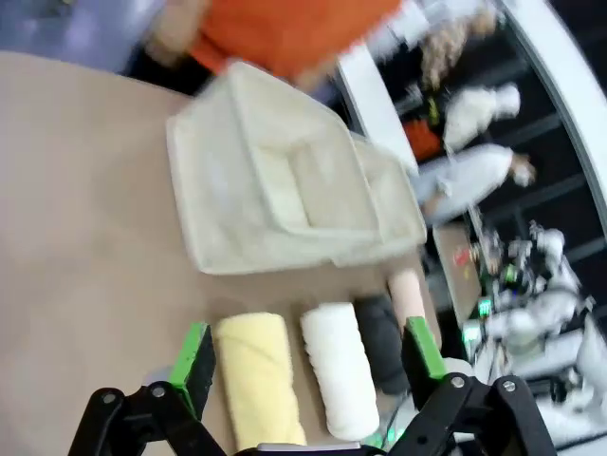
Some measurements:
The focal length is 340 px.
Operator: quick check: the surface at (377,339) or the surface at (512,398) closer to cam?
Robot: the surface at (512,398)
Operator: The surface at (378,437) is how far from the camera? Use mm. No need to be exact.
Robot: 842 millimeters
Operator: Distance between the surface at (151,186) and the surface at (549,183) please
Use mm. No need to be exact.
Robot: 4611 millimeters
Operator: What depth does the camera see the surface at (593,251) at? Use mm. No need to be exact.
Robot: 3246 millimeters
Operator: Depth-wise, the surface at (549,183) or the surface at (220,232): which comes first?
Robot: the surface at (220,232)
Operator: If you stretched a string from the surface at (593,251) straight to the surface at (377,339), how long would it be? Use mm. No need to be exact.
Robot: 4427 millimeters
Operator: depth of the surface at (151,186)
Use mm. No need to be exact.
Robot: 390 millimeters
